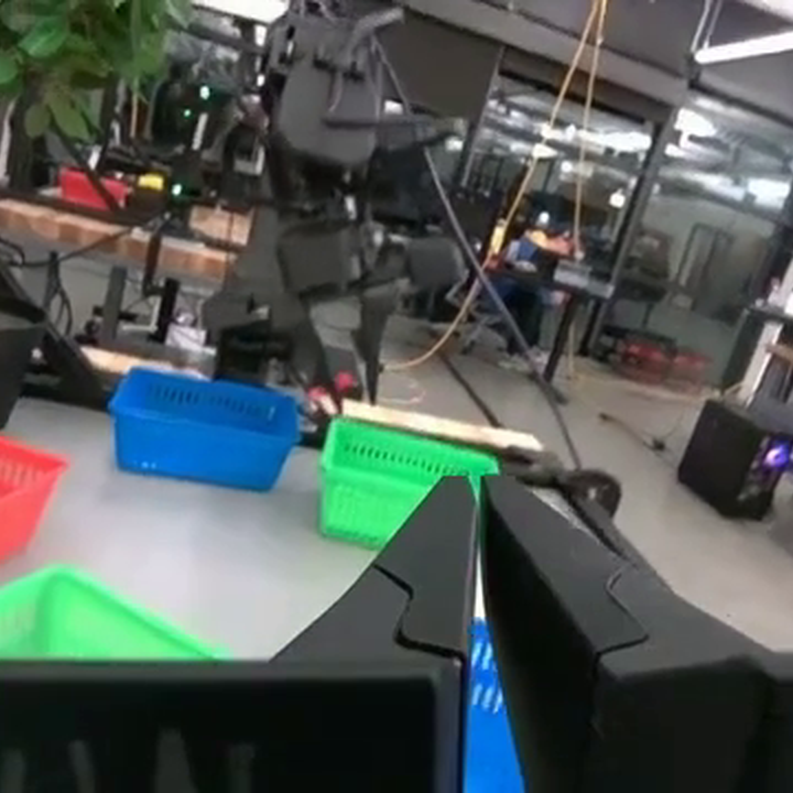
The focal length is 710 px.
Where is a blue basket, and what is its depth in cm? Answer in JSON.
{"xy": [210, 430], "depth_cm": 62.5}
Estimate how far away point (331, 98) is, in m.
0.449
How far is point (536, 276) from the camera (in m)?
4.233
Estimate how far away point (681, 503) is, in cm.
360.4
